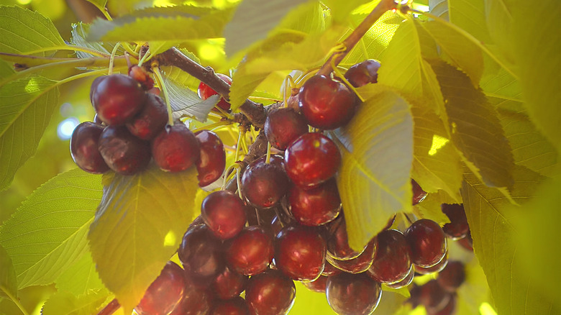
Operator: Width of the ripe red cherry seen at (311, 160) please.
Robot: 23 millimeters
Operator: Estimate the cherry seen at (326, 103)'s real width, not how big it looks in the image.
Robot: 25 millimeters
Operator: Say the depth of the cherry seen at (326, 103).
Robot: 272 millimeters
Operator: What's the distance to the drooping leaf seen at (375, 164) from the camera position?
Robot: 243 millimeters
